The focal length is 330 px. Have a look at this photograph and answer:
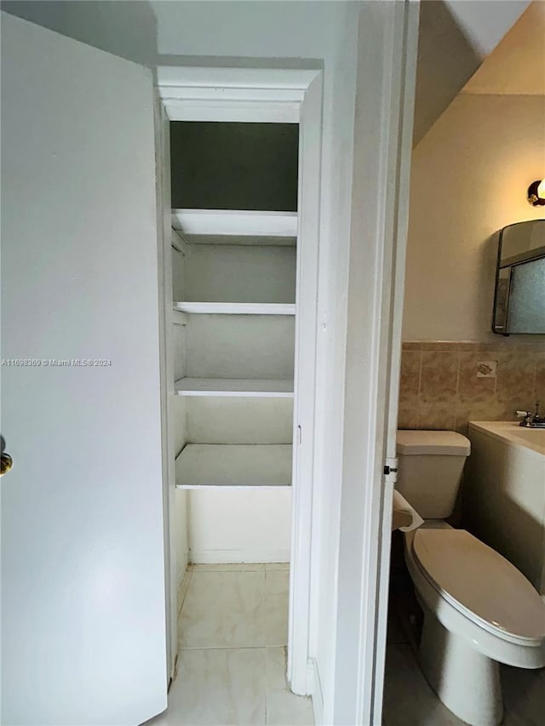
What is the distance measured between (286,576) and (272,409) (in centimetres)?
93

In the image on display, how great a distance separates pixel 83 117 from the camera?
866 mm

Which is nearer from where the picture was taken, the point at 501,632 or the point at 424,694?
the point at 501,632

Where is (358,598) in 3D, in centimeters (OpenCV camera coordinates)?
(22, 60, 83)

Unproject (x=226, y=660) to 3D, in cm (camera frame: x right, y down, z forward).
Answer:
(-19, 121, 133)

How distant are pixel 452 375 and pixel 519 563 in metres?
0.88

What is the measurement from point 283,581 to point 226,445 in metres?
0.79

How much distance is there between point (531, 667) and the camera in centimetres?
97

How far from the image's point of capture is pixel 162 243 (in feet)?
3.43

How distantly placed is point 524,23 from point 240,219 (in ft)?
4.29

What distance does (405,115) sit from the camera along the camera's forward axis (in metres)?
0.71

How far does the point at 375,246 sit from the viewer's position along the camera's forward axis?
746mm

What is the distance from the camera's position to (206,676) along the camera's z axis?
1.26m

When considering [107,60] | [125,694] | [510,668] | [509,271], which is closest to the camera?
[107,60]

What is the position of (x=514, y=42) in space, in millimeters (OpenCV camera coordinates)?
(982, -1298, 1324)

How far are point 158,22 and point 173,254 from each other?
0.71 m

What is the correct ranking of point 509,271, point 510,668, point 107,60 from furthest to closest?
point 509,271 → point 510,668 → point 107,60

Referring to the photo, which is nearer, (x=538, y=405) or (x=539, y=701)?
(x=539, y=701)

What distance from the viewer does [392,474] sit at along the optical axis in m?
0.79

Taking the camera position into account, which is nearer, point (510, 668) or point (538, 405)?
point (510, 668)

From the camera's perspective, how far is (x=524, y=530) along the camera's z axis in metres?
1.44

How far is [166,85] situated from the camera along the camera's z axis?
100 centimetres

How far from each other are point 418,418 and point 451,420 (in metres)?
0.18
